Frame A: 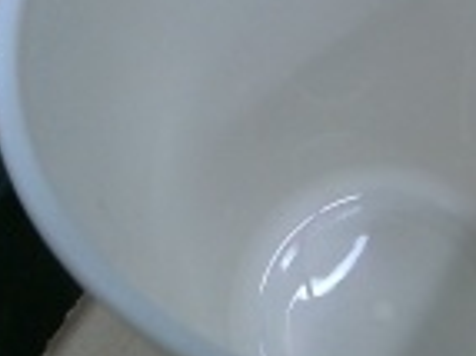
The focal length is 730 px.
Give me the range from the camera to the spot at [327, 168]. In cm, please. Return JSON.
{"value_cm": 14.2}
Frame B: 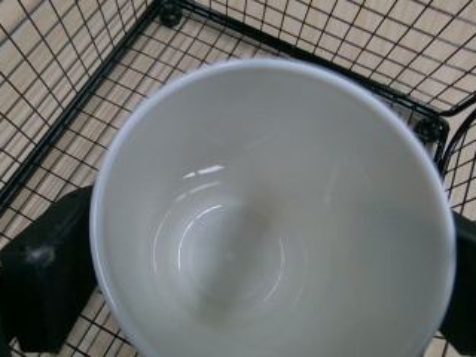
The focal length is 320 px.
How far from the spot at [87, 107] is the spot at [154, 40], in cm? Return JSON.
{"value_cm": 6.4}
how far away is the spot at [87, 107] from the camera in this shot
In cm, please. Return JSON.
{"value_cm": 19.1}
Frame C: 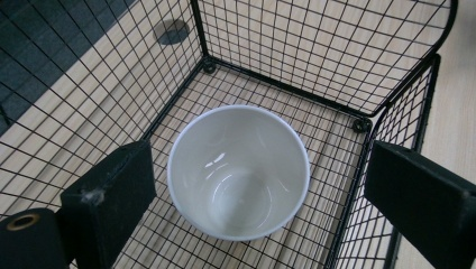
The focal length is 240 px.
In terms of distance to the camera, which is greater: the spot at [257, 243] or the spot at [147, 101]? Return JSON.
{"value": "spot at [147, 101]"}
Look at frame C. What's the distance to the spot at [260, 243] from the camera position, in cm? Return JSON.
{"value_cm": 20.9}
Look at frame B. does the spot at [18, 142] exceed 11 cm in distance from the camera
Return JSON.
{"value": true}
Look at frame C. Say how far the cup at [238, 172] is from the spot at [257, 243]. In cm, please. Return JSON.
{"value_cm": 6.5}
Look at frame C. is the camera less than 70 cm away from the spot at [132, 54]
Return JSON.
{"value": true}
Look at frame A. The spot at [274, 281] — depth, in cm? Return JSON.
{"value_cm": 14.2}
